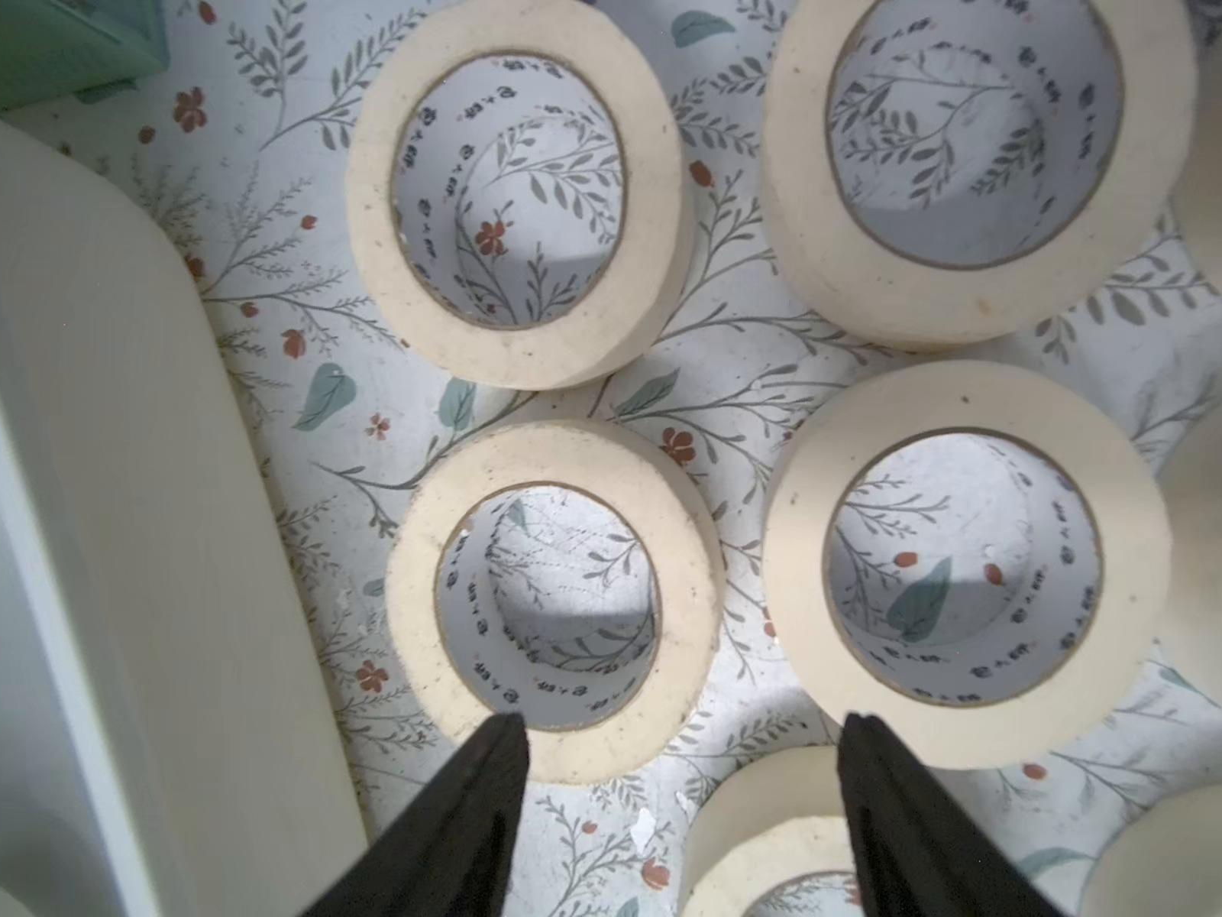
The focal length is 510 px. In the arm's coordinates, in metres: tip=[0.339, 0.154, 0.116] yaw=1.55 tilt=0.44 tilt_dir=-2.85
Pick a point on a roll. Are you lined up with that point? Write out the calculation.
Roll: pixel (483, 666)
Spot straight below the gripper: (725, 601)
Gap right in the picture ~ -0.089 m
Gap up in the picture ~ -0.029 m
Picture right, in the arm's axes = (cos(yaw), sin(yaw)) = (cos(1.55), sin(1.55)) = (0.021, 1.000)
Picture up, in the arm's axes = (-sin(yaw), cos(yaw)) = (-1.000, 0.021)
Move = gap right * picture right + gap up * picture up = -0.089 * (0.021, 1.000) + (-0.029) * (-1.000, 0.021) = (0.027, -0.090) m
New position = tip + move = (0.339, 0.154) + (0.027, -0.090) = (0.366, 0.064) m
Length of the move = sqrt(0.027**2 + (-0.090)**2) = 0.094 m
Lined up (within 0.02 m)? 0.094 >= 0.02, so no
